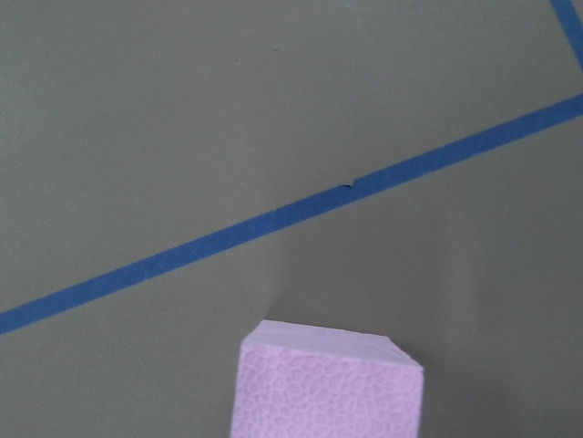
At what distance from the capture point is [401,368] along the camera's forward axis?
13.7 centimetres

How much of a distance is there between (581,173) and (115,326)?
238mm

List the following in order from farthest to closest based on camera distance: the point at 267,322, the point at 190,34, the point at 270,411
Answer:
the point at 190,34, the point at 267,322, the point at 270,411

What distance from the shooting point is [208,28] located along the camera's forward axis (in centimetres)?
21.6

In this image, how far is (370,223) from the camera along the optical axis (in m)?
0.206

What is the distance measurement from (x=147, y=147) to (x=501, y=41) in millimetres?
185

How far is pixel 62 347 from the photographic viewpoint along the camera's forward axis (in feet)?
0.676

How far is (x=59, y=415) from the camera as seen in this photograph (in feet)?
0.668

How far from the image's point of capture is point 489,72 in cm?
21.0

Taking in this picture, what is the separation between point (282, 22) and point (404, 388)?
178mm

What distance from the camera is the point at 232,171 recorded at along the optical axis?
210 millimetres

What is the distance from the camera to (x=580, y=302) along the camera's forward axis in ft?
0.654

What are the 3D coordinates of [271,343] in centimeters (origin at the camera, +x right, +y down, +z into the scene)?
(-0.7, 4.1, 14.3)

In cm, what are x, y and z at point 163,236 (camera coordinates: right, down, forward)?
(-6.3, 0.8, 20.9)

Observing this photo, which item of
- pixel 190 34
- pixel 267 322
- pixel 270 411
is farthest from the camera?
pixel 190 34

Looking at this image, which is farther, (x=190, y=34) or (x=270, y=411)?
(x=190, y=34)

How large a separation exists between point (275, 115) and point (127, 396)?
0.155 m

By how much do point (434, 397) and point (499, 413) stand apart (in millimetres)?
31

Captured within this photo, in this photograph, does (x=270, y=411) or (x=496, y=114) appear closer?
(x=270, y=411)

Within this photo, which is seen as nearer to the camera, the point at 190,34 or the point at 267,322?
the point at 267,322

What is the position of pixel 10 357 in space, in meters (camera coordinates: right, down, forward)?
(-0.138, 0.067, 0.206)

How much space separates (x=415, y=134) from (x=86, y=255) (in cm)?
17.3

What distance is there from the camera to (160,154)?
0.695ft
